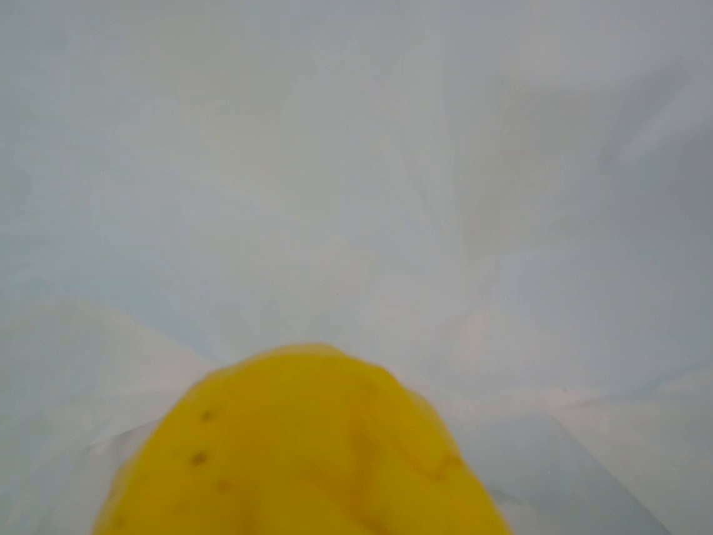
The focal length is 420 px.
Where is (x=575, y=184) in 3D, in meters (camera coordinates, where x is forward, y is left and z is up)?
(0.291, -0.136, 0.050)

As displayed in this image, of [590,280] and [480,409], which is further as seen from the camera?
[590,280]

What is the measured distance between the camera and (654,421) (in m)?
0.220

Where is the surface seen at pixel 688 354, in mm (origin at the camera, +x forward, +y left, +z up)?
(236, -161, -40)

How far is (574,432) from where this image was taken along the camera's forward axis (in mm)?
218

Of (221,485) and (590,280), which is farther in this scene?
(590,280)

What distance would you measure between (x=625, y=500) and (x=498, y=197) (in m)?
0.164

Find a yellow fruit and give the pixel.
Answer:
(309, 512)

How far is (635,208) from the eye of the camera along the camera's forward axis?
281 millimetres

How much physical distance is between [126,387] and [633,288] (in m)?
0.288

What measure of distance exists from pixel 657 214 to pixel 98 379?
1.131 feet

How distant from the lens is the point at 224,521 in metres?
0.103

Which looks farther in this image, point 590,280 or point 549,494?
point 590,280

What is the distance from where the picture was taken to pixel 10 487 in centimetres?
20.0

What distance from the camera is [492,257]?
265 mm

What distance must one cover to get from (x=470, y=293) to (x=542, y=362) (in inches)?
1.87

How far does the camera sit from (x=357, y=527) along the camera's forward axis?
0.264 ft

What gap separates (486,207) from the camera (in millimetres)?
284
